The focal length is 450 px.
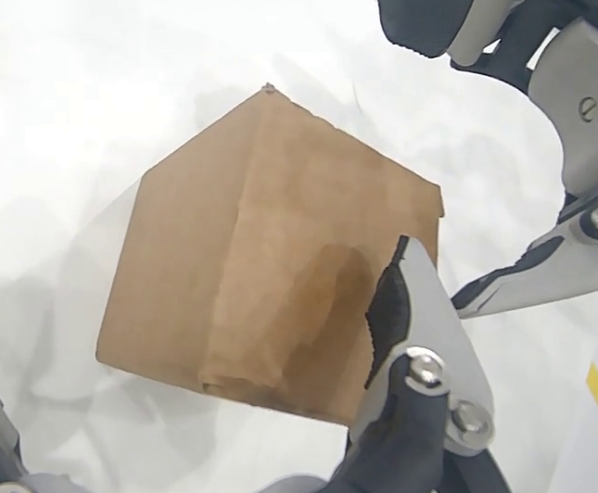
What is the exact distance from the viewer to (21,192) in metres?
0.145

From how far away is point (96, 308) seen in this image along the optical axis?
6.29 inches

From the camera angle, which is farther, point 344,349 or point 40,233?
point 40,233

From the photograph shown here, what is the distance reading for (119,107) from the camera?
17.8 cm

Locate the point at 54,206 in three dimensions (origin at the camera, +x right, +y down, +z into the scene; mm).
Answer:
(-92, -15, 153)

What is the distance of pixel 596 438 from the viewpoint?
177.7cm

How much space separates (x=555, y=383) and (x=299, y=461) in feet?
0.860

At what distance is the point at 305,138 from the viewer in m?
0.131

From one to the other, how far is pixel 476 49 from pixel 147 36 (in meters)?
0.141

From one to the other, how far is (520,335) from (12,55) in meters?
0.373

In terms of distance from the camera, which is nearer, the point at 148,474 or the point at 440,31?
the point at 148,474

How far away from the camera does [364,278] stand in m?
0.135

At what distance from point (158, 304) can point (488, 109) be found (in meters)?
0.355

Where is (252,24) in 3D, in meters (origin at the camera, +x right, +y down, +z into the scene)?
(-0.024, -0.122, 0.240)

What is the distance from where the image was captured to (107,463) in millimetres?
154

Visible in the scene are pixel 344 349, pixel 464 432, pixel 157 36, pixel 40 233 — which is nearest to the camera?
pixel 464 432

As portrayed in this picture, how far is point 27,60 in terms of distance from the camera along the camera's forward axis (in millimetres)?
153

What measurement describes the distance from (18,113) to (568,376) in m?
0.439

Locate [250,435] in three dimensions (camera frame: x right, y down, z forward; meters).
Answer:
(-0.021, 0.083, 0.199)

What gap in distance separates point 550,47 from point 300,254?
13.2 cm

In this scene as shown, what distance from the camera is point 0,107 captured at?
14.3cm

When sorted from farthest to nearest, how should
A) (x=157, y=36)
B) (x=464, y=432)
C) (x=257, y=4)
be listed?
(x=257, y=4)
(x=157, y=36)
(x=464, y=432)
